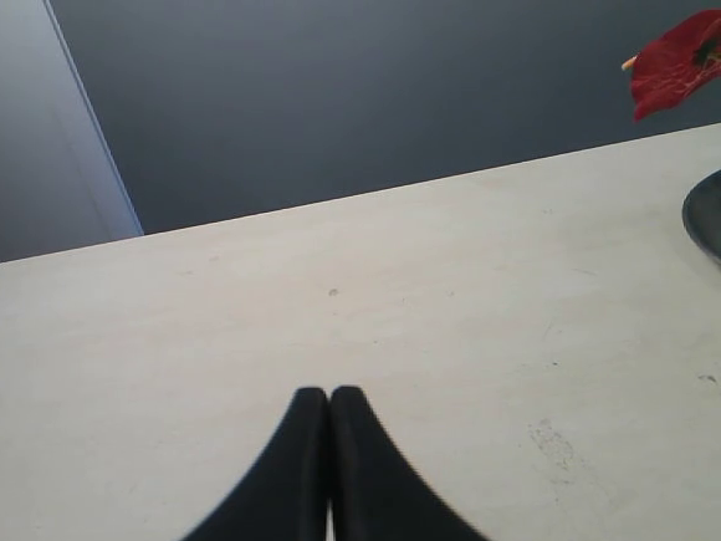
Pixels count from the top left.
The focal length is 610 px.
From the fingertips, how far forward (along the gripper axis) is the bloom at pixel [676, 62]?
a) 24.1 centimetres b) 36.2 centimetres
b) 36.2 centimetres

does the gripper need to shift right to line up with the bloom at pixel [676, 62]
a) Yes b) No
a) Yes

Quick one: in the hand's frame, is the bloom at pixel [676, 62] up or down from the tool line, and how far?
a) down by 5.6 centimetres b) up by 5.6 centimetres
b) up by 5.6 centimetres

